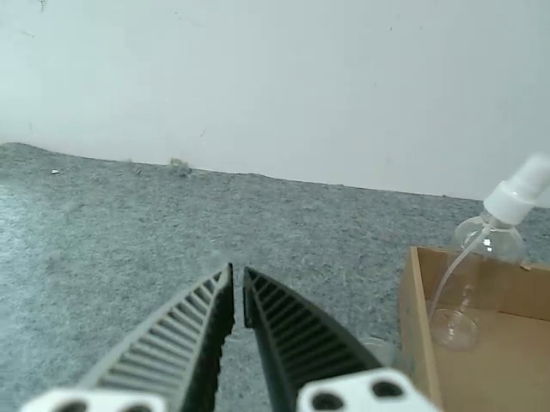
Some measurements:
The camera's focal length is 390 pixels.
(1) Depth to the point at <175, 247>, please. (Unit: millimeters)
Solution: 369
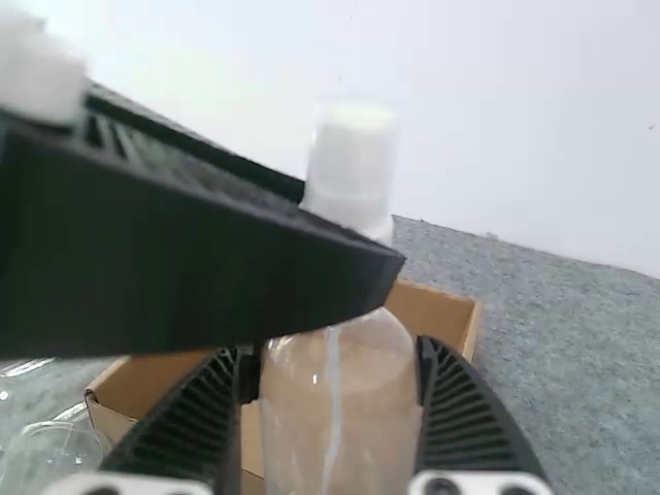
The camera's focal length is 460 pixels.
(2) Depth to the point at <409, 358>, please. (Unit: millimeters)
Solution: 115
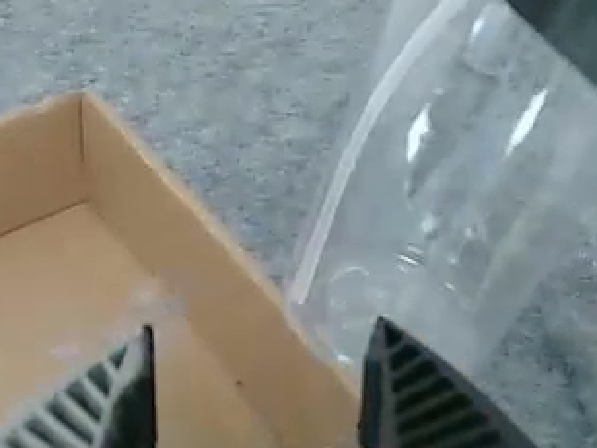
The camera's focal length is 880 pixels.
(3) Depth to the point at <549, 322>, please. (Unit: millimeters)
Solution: 319
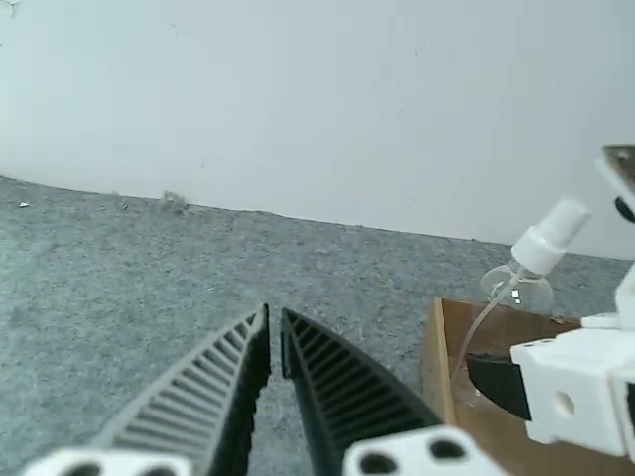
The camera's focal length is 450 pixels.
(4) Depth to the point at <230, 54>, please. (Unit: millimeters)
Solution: 423
